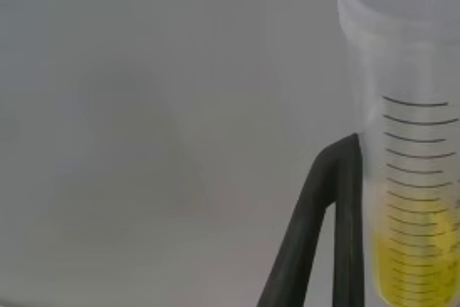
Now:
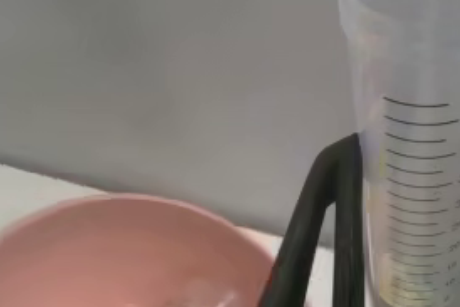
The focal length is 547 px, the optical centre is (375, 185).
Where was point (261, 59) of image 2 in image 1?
[259, 219]
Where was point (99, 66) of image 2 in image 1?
[132, 236]
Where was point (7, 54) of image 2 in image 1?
[63, 233]
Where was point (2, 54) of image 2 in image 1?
[59, 234]
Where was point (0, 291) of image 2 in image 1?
out of view
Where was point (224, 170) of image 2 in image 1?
out of view
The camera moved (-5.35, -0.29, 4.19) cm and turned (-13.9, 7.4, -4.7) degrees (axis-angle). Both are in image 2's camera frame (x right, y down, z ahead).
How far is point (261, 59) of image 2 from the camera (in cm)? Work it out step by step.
In image 1: (259, 219)
Lens distortion: small
Without the rotation = (259, 219) rotated by (13.9, -7.4, 4.7) degrees = (183, 71)
Shift in x = 183 - 261 = -78 px
Pixels from centre = 183 - 375 = -192 px
Depth = (focal length * move right - pixels from centre * move ahead) / shift = (547 * (-5.35) - (-192) * 4.19) / (-78) = (-2926.45 - (-804.48)) / (-78) = -2121.97 / (-78) = 27.2 cm
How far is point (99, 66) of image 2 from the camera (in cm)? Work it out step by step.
In image 1: (132, 236)
Lens distortion: small
Without the rotation = (132, 236) rotated by (13.9, -7.4, 4.7) degrees = (40, 76)
Shift in x = 40 - 99 = -59 px
Pixels from centre = 40 - 375 = -335 px
Depth = (focal length * move right - pixels from centre * move ahead) / shift = (547 * (-5.35) - (-335) * 4.19) / (-59) = (-2926.45 - (-1403.65)) / (-59) = -1522.8 / (-59) = 25.8 cm
